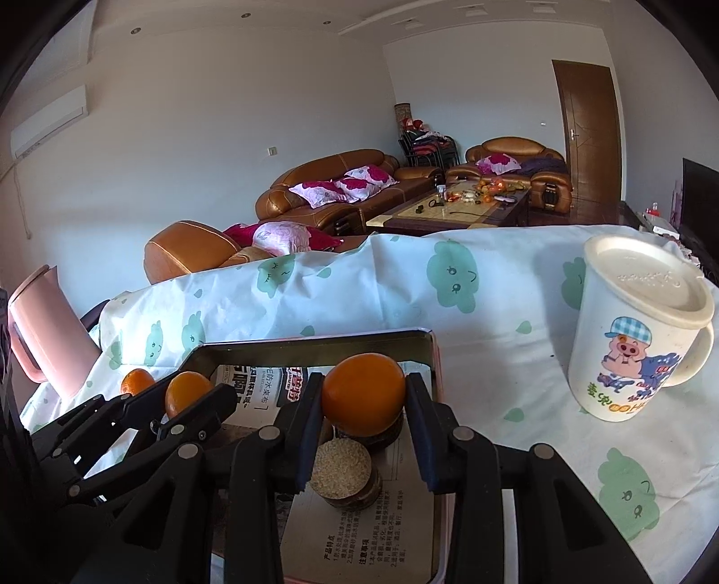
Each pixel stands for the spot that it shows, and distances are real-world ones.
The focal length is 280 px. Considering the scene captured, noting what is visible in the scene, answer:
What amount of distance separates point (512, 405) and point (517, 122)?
14.050 ft

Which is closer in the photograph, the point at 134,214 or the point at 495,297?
the point at 495,297

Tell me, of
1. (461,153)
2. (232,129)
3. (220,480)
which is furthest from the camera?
(461,153)

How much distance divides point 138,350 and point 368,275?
0.346 meters

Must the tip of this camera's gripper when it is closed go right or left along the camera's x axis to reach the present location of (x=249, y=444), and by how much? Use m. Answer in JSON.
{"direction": "left", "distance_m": 0.034}

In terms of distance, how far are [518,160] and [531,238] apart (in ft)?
11.773

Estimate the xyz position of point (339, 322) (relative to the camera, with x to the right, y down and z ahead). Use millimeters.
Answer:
(-20, 11, 241)

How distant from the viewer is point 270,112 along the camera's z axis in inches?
89.10

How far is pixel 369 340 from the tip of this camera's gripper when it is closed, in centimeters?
5.8

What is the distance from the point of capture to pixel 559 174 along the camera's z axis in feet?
7.309

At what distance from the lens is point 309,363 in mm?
209

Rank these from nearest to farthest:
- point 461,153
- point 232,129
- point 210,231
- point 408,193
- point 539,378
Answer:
point 539,378
point 210,231
point 232,129
point 408,193
point 461,153

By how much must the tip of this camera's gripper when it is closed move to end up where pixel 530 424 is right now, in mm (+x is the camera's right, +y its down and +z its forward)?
(105, 36, 11)

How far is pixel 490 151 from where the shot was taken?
296.2cm

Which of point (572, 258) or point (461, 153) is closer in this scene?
point (572, 258)

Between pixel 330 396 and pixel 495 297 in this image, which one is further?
pixel 495 297

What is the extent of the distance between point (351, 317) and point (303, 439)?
0.545 feet

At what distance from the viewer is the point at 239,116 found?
203.5 cm

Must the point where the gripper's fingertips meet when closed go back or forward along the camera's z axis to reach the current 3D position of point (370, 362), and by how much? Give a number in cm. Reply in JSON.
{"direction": "back", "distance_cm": 1.8}

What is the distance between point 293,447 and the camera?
72mm

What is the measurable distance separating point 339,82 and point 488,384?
4.041 meters

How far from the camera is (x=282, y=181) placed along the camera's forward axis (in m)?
2.454

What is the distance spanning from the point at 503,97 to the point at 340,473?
14.593ft

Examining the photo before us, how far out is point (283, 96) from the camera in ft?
7.521

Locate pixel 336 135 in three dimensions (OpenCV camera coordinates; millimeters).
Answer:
(-328, -2198, 2988)

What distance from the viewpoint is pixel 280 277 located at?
0.268 metres

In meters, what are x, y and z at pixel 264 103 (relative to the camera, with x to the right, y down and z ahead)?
(-1.031, -2.172, 2.175)
